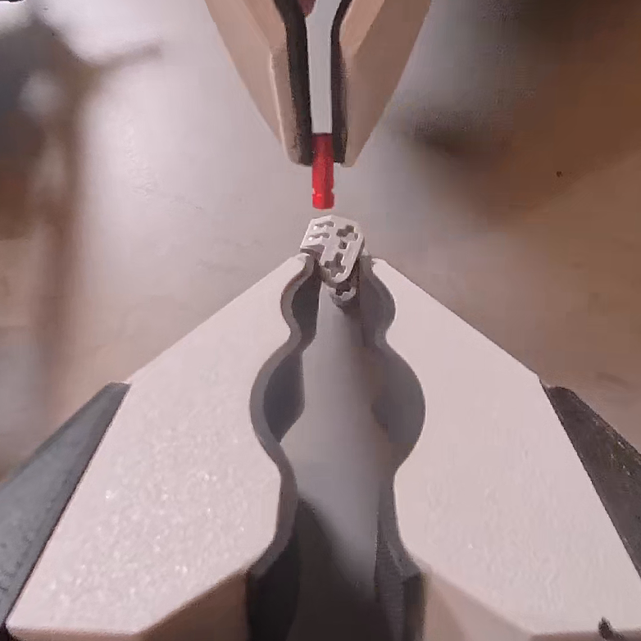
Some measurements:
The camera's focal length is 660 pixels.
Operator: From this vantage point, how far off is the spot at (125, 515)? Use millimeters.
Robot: 77
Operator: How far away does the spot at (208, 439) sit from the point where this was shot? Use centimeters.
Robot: 8.7
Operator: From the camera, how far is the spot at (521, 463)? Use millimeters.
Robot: 82
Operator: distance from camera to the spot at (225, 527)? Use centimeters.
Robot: 7.5
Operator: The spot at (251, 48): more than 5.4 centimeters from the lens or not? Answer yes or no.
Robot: yes
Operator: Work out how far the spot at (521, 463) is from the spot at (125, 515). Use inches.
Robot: 1.9
